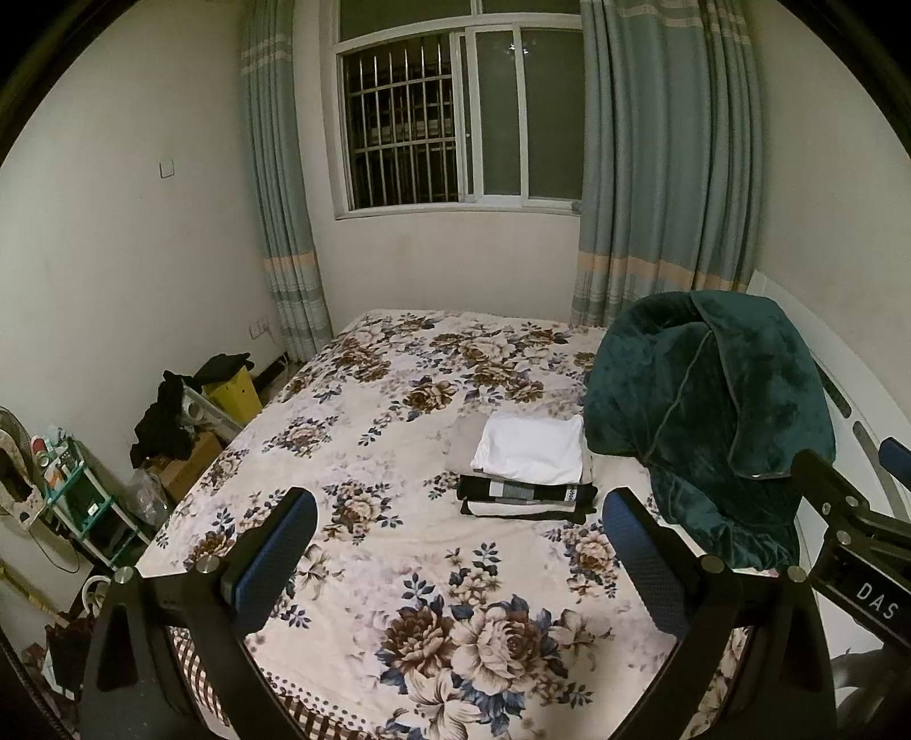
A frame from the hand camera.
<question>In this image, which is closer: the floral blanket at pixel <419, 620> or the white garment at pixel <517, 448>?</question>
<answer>The floral blanket</answer>
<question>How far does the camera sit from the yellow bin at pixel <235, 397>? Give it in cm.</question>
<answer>About 151 cm</answer>
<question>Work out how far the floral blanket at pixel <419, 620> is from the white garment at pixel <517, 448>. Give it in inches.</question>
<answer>About 16 in</answer>
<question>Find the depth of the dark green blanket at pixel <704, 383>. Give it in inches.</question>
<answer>About 30 in</answer>
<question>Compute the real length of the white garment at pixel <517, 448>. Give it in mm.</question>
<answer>About 217 mm</answer>
